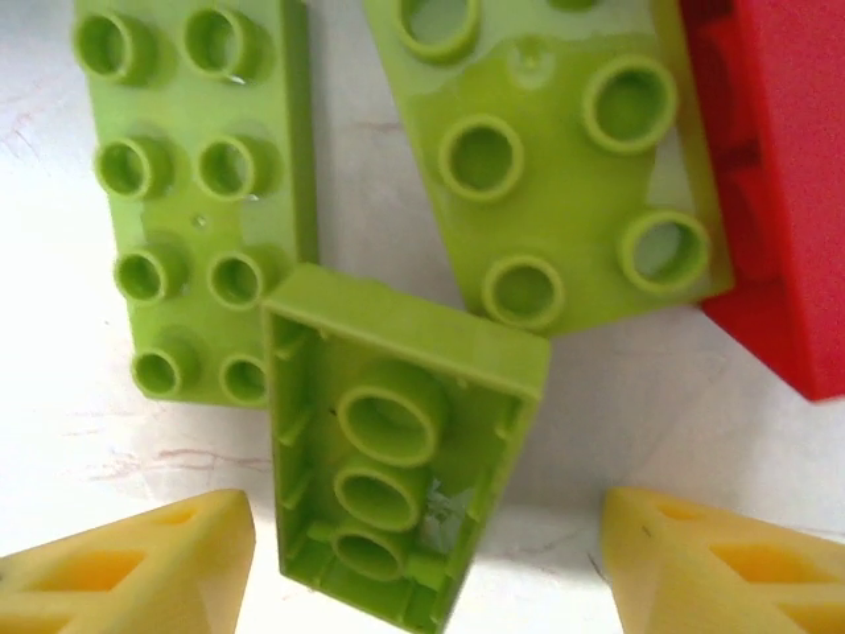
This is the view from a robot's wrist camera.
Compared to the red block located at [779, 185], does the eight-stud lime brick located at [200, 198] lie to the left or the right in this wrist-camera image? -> Left.
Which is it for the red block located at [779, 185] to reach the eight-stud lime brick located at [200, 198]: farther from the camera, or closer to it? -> Farther.
